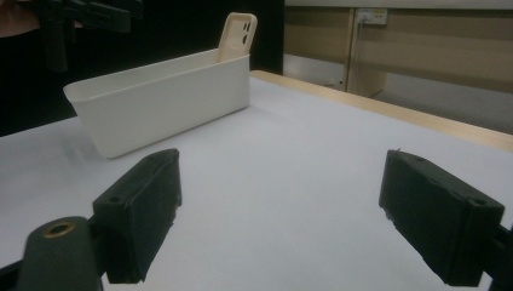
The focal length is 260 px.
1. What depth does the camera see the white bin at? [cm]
36.4
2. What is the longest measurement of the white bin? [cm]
25.7
